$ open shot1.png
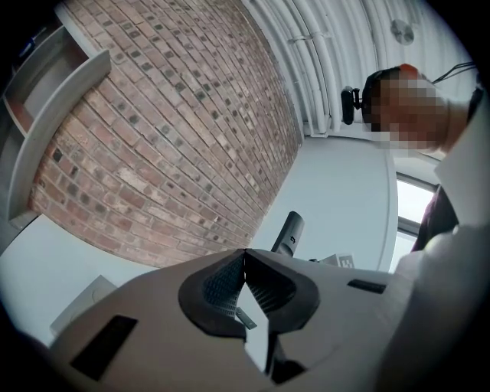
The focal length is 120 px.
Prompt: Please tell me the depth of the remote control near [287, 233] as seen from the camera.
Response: 21.7 centimeters

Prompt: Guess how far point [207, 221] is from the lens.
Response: 63.8 centimeters

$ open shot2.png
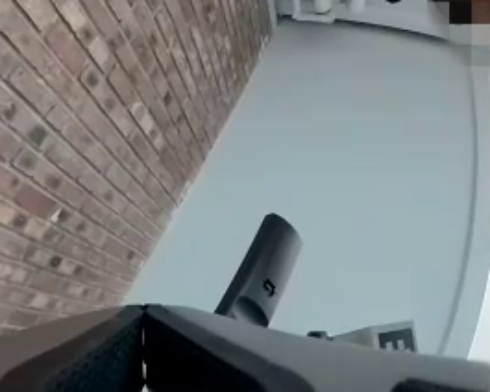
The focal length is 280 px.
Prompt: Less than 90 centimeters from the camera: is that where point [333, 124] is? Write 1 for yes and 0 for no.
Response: 0

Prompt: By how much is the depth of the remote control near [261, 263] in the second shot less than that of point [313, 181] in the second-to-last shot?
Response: 81.9 centimeters

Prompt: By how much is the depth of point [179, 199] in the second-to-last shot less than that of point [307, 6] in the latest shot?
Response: 74.6 centimeters

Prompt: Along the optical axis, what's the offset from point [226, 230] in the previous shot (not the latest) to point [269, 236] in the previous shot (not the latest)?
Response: 23.6 centimeters

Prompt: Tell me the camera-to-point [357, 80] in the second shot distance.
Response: 129.6 centimeters

